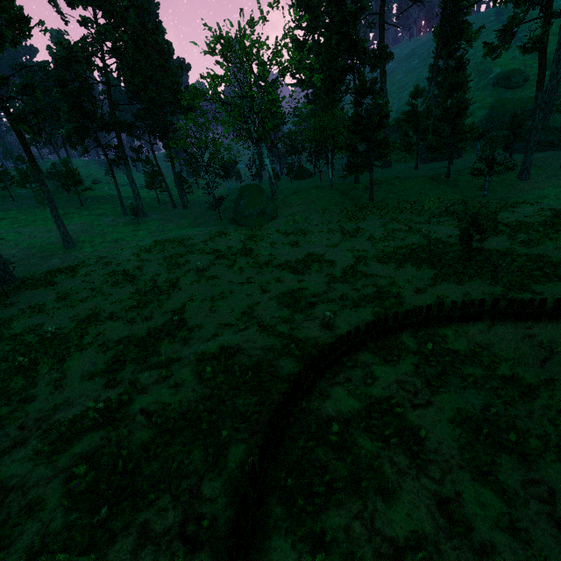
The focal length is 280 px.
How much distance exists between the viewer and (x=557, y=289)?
49.8 feet

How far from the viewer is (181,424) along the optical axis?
8.95 m

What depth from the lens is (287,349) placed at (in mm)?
12250

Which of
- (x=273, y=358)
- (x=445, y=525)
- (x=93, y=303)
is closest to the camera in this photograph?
(x=445, y=525)

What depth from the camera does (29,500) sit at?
720cm

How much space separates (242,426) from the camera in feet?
29.3

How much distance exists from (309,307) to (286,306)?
1.69 m

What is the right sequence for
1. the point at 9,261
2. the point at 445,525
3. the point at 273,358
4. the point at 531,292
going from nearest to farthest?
the point at 445,525
the point at 273,358
the point at 531,292
the point at 9,261

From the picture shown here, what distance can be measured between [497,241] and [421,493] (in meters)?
21.3

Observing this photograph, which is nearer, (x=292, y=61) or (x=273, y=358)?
(x=273, y=358)

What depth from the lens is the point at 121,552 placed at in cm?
611

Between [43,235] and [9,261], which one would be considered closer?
[9,261]

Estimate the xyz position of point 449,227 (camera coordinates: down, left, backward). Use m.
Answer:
(-5.04, -16.04, -26.67)

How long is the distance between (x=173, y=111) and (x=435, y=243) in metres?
42.8

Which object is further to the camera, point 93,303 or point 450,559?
point 93,303

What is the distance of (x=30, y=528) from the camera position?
21.8 feet

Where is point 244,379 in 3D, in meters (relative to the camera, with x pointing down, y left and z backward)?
(3.82, 1.40, -10.77)

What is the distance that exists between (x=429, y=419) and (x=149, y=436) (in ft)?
31.8

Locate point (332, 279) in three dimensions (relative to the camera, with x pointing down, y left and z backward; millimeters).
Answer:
(-97, -3844, -20672)

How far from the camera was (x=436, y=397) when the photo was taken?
11.3 metres

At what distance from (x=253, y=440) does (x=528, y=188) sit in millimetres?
39780

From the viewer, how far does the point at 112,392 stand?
11.4 m

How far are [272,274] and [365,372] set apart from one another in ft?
42.6
